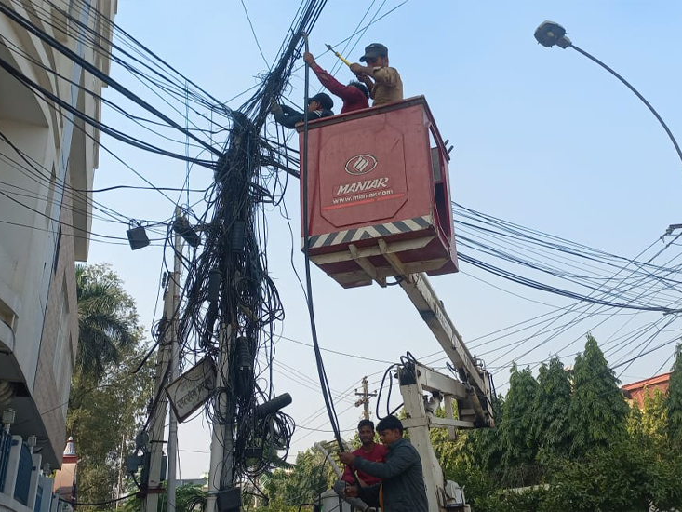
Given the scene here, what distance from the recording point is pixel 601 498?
53.1 ft

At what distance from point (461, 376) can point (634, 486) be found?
8.41 meters

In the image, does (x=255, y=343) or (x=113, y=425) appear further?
(x=113, y=425)

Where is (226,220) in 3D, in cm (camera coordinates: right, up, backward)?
(-134, 42, -793)

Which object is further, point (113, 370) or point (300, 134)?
point (113, 370)

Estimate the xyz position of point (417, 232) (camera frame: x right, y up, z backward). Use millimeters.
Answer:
(701, 219, -6208)

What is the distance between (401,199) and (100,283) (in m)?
28.5

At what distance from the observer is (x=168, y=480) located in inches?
402

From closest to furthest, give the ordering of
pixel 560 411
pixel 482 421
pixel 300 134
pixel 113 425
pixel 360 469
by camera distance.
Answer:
pixel 360 469, pixel 300 134, pixel 482 421, pixel 560 411, pixel 113 425

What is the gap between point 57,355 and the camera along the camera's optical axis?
43.4ft

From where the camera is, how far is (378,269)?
700cm

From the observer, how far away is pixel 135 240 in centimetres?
915

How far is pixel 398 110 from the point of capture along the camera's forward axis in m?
6.69

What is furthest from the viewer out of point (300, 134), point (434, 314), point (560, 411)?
point (560, 411)

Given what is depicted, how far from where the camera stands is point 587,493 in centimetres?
1631

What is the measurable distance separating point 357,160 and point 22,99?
4424 mm

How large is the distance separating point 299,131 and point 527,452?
2205 cm

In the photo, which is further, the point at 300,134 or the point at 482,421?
the point at 482,421

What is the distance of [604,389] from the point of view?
2512 cm

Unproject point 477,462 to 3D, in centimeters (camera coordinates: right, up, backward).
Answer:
(540, -813, -2666)

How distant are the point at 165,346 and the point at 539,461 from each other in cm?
1883

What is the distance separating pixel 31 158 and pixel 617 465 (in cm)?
1461

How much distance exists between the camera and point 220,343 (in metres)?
7.28
